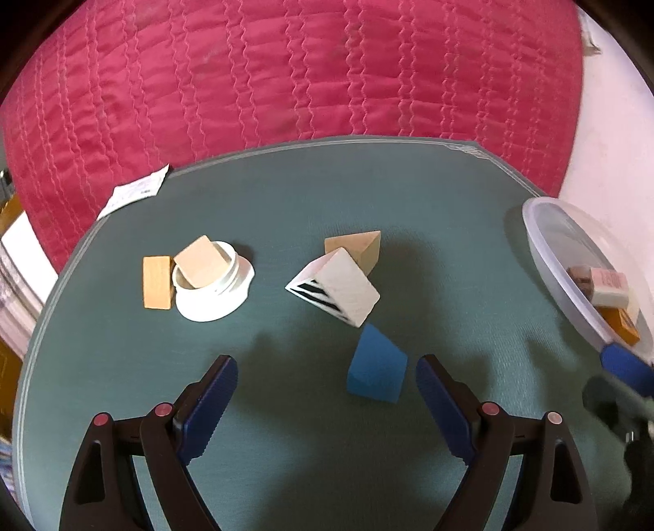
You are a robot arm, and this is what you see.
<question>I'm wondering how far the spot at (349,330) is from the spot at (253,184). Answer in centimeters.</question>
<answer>23.3 cm.</answer>
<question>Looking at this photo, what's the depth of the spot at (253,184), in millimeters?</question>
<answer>288 mm.</answer>
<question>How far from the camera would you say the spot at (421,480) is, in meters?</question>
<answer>0.090 m.</answer>
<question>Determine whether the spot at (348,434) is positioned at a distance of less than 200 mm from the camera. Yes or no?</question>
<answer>Yes.</answer>
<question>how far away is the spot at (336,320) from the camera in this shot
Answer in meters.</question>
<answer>0.155 m.</answer>
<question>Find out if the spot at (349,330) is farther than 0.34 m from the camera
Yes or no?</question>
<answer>No.</answer>
